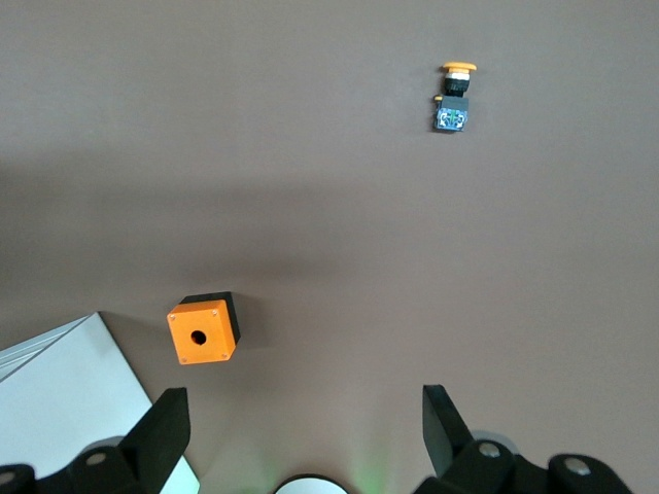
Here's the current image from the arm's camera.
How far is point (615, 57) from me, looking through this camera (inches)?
Somewhere near 18.8 inches.
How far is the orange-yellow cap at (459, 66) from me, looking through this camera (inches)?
Somewhere near 18.2 inches.
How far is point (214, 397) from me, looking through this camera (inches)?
Somewhere near 25.1 inches.
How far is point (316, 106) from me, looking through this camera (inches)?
Somewhere near 20.0 inches.
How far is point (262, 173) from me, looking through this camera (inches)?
Somewhere near 21.1 inches.
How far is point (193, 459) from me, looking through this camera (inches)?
Somewhere near 26.6 inches.
